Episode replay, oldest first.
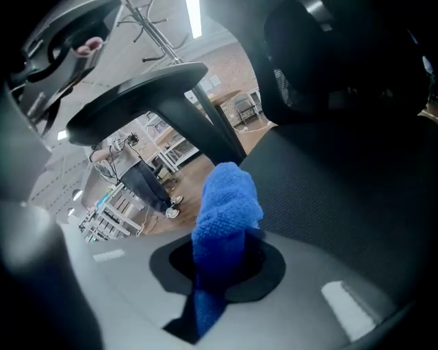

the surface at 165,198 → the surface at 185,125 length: 139.0 centimeters
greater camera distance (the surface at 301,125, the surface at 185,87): the surface at 301,125
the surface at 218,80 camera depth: 219.3 centimeters
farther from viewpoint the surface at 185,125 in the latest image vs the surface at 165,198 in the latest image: the surface at 165,198 in the latest image
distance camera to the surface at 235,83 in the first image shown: 226.4 centimeters
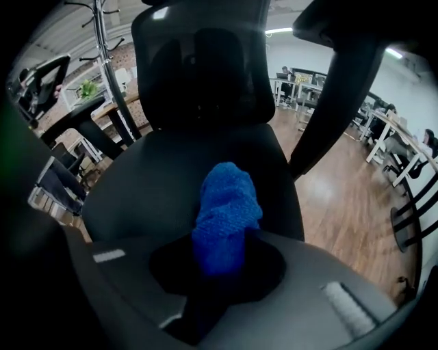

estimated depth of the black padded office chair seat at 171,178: 18.8 centimeters
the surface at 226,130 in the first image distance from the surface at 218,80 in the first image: 283.2 centimeters
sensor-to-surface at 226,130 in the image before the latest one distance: 50.9 centimeters
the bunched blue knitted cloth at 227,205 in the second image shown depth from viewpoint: 8.8 centimeters
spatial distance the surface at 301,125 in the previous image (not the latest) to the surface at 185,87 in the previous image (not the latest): 29.3 centimeters
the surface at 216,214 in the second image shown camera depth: 8.1 centimeters
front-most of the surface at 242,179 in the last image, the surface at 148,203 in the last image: the surface at 242,179 in the last image
